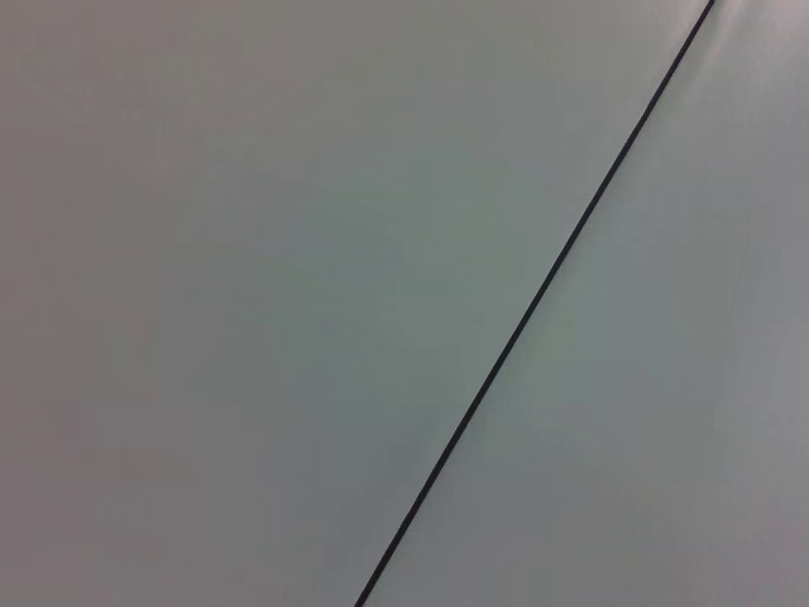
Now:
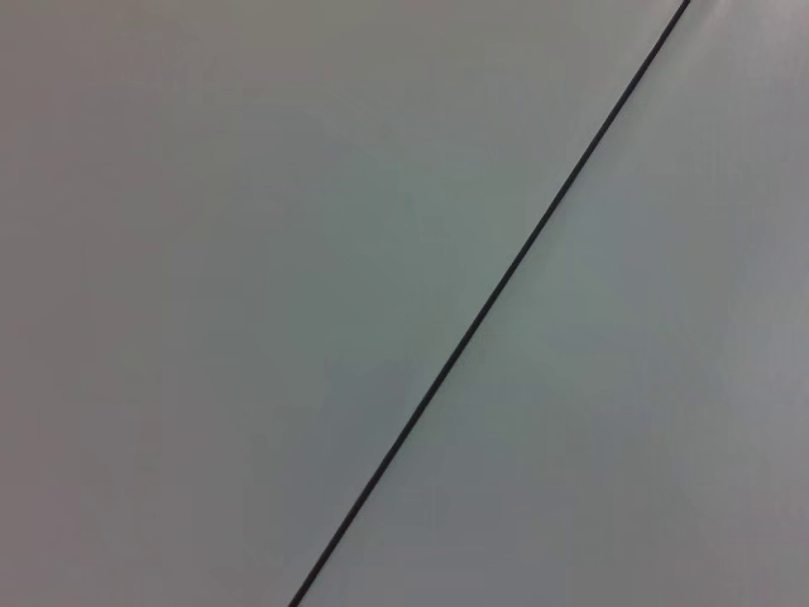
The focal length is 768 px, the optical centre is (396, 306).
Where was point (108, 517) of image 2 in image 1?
[144, 589]
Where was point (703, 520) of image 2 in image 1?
[711, 570]
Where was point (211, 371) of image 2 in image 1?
[237, 444]
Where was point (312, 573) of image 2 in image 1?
out of view
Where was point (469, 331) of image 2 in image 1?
[479, 395]
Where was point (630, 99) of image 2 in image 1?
[621, 168]
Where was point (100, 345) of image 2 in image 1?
[133, 424]
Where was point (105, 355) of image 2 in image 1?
[138, 433]
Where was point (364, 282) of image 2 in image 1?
[378, 353]
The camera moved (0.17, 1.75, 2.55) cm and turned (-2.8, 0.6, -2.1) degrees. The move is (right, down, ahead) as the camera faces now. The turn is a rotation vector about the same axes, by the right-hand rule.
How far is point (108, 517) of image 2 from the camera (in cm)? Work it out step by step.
Same point in image 1: (144, 589)
Lens distortion: small
Corrected for the turn = (144, 589) rotated by (2.8, -0.6, 2.1) degrees = (130, 539)
Parallax in x = 130 - 108 = 22 px
Pixels from centre = 130 - 396 = -266 px
Depth = (focal length * move right - pixels from centre * move ahead) / parallax = (768 * 0.17 - (-266) * 2.55) / 22 = (130.56 - (-678.3)) / 22 = 808.86 / 22 = 36.8 cm
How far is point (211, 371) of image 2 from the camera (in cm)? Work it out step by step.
Same point in image 1: (237, 444)
Lens distortion: small
Corrected for the turn = (237, 444) rotated by (2.8, -0.6, 2.1) degrees = (226, 400)
Parallax in y = 400 - 371 = 29 px
Pixels from centre = 400 - 306 = 94 px
Depth = (focal length * move down - pixels from centre * move ahead) / parallax = (768 * 1.75 - 94 * 2.55) / 29 = (1344 - 239.7) / 29 = 1104.3 / 29 = 38.1 cm
